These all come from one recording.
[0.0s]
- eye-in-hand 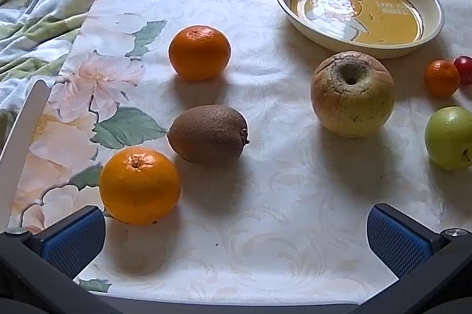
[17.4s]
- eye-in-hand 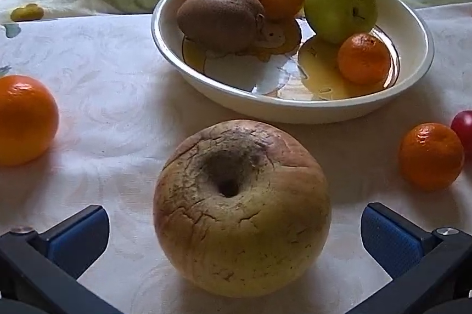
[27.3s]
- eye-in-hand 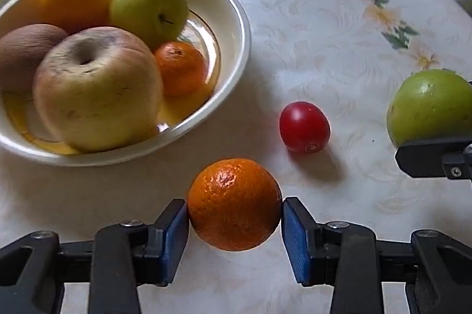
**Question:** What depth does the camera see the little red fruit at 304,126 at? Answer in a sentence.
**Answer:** From the viewpoint of this photo, the little red fruit at 304,126 is 23.6 centimetres away.

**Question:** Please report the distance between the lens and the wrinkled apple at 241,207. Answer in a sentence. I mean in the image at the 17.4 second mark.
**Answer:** From where the picture was taken, the wrinkled apple at 241,207 is about 13.7 centimetres away.

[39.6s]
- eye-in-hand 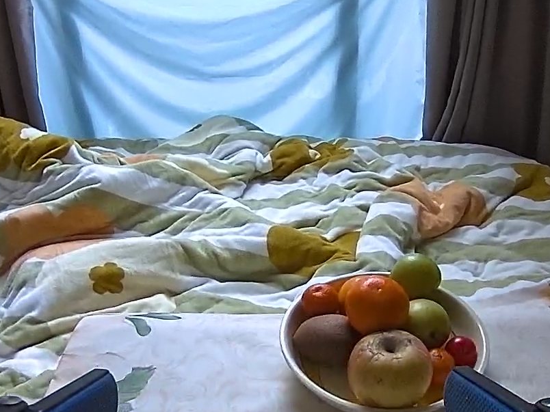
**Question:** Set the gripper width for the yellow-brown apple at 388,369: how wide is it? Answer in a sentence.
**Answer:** The real-world width of the yellow-brown apple at 388,369 is close to 7.0 centimetres.

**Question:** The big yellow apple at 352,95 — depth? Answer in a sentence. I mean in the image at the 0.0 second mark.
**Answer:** The depth of the big yellow apple at 352,95 is 30.5 centimetres.

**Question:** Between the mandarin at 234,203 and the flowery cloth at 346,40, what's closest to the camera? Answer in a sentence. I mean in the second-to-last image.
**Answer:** Of the mandarin at 234,203 and the flowery cloth at 346,40, nearest the camera position is the mandarin.

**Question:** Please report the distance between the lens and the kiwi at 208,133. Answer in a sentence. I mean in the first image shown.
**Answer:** The distance from the camera to the kiwi at 208,133 is 30.3 centimetres.

